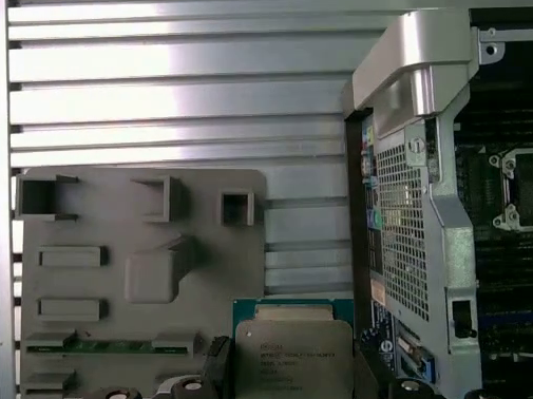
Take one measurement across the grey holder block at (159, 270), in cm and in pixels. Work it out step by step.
Real size: about 3.2 cm
Edges: (159, 247), (159, 303)
Size in the image = 303 - 247 = 56 px
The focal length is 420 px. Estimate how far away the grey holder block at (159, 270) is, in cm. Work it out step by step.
Depth = focal length * real size / size in the image = 420 * 3.2 / 56 = 24.0 cm
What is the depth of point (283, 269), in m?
0.389
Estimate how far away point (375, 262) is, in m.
0.354
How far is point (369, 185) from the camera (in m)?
0.357
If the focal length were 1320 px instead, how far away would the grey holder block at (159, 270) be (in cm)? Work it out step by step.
Depth = focal length * real size / size in the image = 1320 * 3.2 / 56 = 75.4 cm
